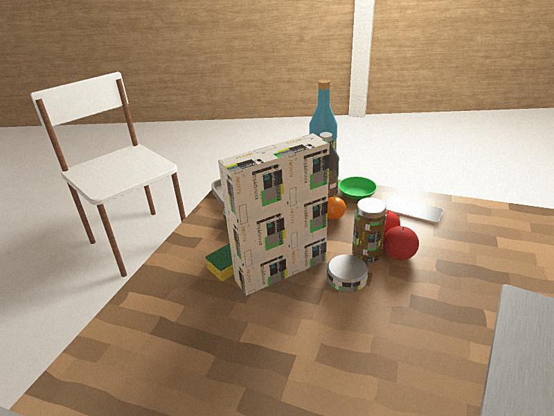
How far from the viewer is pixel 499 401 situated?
24.13 inches

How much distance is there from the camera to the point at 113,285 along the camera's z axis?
1978mm

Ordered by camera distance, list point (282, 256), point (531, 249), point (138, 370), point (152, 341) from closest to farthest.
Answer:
point (138, 370)
point (152, 341)
point (282, 256)
point (531, 249)

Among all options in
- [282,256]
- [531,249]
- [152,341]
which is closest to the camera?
[152,341]

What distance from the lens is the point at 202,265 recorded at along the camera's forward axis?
0.92 metres

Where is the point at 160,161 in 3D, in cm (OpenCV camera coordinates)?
(-59.0, -23.6, 204.7)

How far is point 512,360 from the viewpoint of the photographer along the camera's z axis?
66.9 cm

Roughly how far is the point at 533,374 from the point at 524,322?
4.38 inches

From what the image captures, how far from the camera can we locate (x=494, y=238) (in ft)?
3.11

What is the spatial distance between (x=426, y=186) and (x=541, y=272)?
1.82 meters

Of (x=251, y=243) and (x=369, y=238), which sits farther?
(x=369, y=238)

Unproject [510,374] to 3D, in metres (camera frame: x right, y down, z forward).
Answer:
(0.375, 0.266, 0.650)

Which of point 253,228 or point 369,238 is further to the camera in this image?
point 369,238

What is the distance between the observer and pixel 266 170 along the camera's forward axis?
2.318 feet

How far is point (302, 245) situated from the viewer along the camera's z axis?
846 millimetres

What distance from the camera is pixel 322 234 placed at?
2.825 feet

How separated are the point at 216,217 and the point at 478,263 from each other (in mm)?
636

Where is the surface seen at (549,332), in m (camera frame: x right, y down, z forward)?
(0.479, 0.218, 0.712)

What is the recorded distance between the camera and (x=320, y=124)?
3.452 feet

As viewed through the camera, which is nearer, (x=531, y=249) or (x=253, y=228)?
(x=253, y=228)

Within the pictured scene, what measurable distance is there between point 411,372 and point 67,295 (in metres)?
1.77

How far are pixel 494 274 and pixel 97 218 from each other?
2.24 meters

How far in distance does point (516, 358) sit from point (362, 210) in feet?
1.20
